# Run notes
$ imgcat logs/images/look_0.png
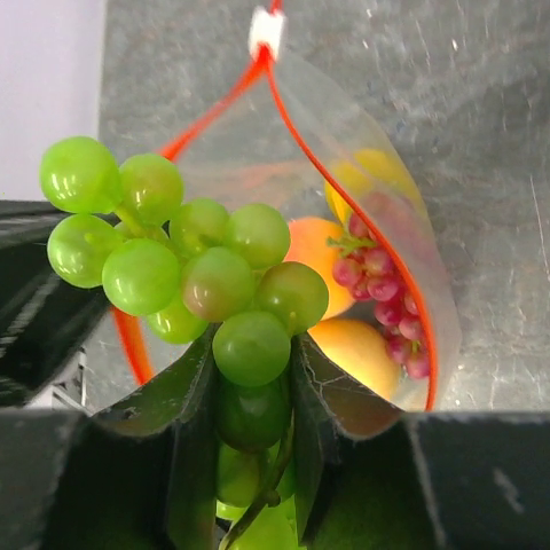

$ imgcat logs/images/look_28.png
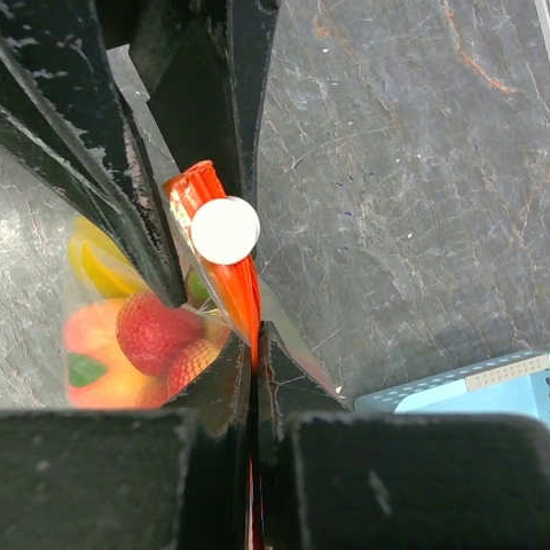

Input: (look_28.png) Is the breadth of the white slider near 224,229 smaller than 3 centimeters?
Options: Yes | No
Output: Yes
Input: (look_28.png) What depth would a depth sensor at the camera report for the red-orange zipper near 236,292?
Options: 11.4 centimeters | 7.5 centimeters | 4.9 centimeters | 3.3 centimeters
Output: 11.4 centimeters
